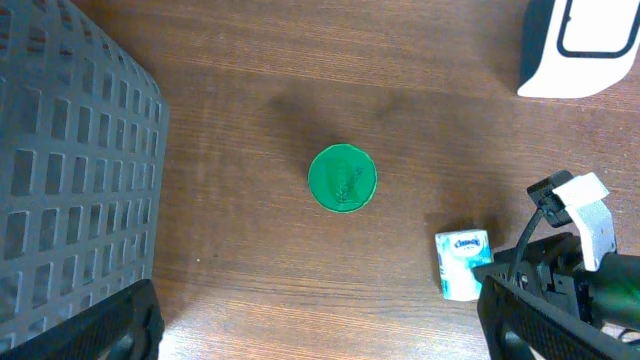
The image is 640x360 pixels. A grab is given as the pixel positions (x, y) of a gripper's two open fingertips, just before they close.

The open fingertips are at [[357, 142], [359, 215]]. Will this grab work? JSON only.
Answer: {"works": true}

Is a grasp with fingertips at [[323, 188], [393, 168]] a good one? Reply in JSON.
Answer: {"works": false, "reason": "finger_hits_object"}

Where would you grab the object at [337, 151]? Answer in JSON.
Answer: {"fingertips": [[311, 151], [372, 207]]}

